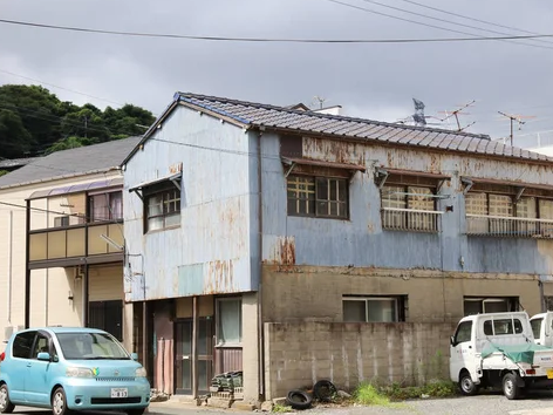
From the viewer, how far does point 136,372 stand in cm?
1732

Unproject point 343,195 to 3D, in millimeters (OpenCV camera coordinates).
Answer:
(1730, -316, 23141)

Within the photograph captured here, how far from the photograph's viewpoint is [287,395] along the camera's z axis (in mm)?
20238

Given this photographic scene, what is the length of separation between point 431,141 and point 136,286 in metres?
9.35

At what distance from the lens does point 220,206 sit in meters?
22.2

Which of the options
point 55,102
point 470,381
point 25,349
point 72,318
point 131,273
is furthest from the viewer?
point 55,102

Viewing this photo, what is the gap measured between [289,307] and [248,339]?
4.18 feet

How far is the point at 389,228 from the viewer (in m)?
23.8

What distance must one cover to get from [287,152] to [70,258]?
9369 millimetres

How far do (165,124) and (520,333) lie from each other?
10.9 m

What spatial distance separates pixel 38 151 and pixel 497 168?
4696cm

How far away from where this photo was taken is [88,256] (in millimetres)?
27423

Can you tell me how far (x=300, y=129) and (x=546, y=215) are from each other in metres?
9.85

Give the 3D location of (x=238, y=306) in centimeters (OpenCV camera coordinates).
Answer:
(-94, 244, 2223)

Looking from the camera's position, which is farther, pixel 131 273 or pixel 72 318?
pixel 72 318

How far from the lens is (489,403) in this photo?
63.3 feet

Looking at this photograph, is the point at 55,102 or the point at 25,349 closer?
the point at 25,349

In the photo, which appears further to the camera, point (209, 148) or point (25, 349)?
point (209, 148)

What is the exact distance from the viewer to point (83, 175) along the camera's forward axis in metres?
30.2

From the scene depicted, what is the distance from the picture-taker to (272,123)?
22038 mm

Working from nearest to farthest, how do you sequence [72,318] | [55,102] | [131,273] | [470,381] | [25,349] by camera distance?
[25,349] < [470,381] < [131,273] < [72,318] < [55,102]

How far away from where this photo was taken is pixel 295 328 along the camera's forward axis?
2081 cm

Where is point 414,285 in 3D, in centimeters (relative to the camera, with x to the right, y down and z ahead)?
(366, 207, 2392)
